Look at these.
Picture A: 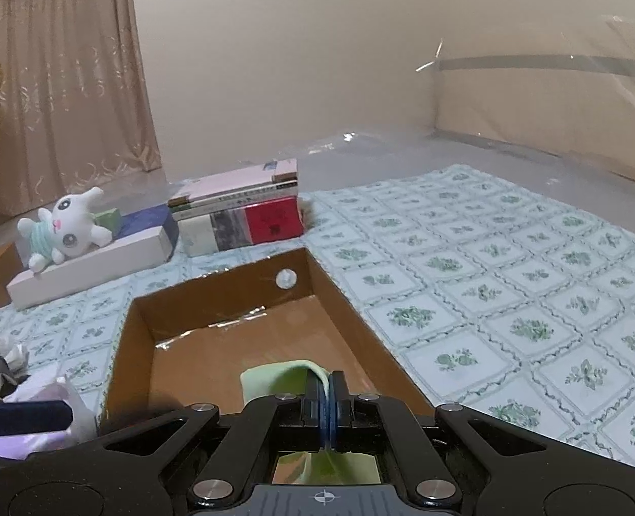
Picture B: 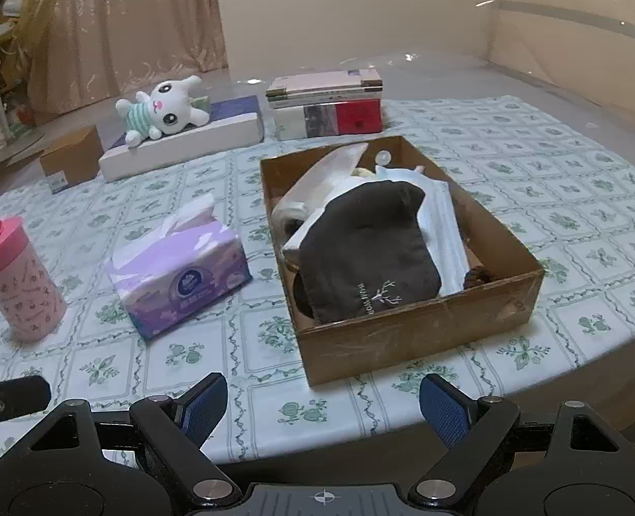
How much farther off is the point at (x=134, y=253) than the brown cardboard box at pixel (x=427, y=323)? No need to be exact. 8 centimeters
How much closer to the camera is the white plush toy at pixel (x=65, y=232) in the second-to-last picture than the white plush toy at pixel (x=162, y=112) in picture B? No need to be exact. 11 centimeters
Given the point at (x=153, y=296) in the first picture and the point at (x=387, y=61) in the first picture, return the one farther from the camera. the point at (x=387, y=61) in the first picture
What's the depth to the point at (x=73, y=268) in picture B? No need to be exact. 49 centimeters
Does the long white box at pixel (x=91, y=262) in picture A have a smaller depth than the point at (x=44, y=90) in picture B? yes
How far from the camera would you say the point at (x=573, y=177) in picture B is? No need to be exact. 57 centimeters
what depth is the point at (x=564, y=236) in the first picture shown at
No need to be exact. 54 centimeters
